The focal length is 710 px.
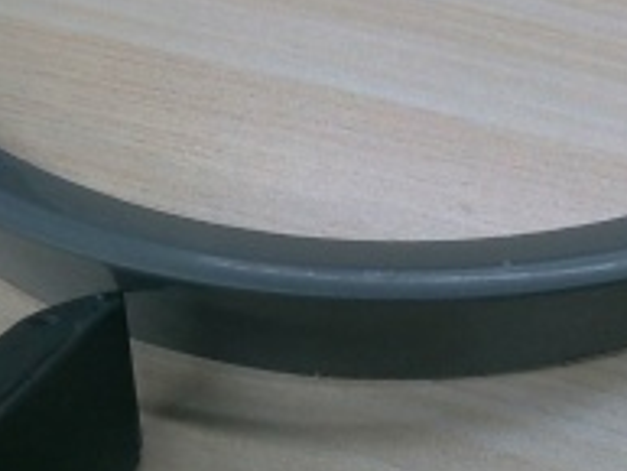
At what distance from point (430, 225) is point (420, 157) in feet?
0.045

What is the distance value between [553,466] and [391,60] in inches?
3.06

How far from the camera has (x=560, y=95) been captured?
0.125 m

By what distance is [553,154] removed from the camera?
119 millimetres

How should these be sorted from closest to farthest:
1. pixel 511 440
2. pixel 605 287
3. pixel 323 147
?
pixel 605 287, pixel 511 440, pixel 323 147

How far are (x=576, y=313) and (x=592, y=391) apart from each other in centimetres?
2.6

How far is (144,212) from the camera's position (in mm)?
90

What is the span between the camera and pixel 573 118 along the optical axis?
122 mm

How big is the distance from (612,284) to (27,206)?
0.222ft

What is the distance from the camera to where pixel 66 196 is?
9.0 cm

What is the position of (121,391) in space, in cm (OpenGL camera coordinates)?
(-2.1, -1.8, -8.2)

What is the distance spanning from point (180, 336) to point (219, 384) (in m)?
0.016

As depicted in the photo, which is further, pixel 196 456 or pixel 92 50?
pixel 92 50

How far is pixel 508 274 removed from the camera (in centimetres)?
7.5

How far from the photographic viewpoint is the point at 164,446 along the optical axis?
0.101 meters

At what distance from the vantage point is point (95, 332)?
77 millimetres

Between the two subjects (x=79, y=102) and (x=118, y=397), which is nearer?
(x=118, y=397)

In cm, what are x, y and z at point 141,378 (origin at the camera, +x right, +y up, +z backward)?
(-2.5, -2.1, -10.6)

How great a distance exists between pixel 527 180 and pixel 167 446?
0.071m

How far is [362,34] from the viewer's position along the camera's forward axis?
136 mm

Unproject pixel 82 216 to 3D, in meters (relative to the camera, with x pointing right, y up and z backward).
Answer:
(-0.027, 0.002, -0.086)

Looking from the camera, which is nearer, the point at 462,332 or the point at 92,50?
the point at 462,332

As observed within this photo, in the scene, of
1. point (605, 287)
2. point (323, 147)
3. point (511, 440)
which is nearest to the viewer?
point (605, 287)
